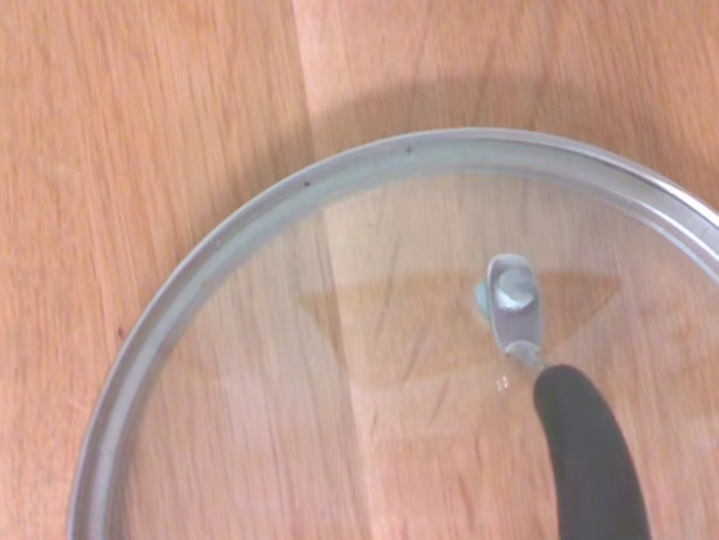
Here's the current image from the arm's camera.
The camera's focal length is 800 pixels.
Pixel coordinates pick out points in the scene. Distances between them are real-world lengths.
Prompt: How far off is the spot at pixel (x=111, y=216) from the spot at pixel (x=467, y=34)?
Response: 98 millimetres

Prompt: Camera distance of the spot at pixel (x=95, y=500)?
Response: 183 millimetres

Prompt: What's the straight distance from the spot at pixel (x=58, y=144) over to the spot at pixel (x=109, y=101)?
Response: 16 millimetres

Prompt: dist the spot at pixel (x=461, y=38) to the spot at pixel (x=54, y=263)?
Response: 112 millimetres

